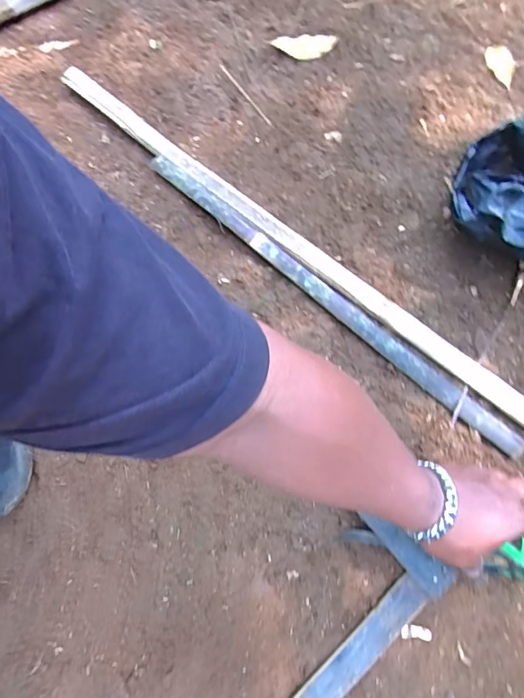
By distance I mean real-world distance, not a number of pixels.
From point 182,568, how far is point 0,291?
0.419 m

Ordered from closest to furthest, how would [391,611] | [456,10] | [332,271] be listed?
[391,611] < [332,271] < [456,10]

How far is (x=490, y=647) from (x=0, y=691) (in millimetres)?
498

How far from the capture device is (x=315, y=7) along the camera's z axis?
0.726 meters

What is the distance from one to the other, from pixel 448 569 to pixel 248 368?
0.378m

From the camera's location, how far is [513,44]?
2.280ft

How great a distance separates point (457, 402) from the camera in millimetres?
499

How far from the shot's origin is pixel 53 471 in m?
0.498

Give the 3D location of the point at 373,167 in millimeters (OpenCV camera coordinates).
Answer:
(156, -252, 615)

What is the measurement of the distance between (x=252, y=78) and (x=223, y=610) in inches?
28.24

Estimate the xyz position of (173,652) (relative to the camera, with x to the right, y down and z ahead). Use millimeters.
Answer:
(-91, 312, 441)

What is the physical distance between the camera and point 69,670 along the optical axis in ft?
1.435

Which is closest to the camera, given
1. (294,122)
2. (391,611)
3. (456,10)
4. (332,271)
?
(391,611)

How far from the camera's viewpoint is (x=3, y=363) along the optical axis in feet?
0.435

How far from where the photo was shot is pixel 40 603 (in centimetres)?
45.7

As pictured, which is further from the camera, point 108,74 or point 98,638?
point 108,74

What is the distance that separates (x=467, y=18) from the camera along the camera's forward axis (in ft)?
2.336

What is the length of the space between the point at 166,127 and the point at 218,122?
2.98 inches

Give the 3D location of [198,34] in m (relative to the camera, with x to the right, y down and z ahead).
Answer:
(-0.098, -0.491, 0.704)

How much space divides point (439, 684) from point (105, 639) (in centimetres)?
34.4

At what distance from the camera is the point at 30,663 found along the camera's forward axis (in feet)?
1.442

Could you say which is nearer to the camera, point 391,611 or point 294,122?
point 391,611

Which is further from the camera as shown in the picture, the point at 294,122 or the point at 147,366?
the point at 294,122
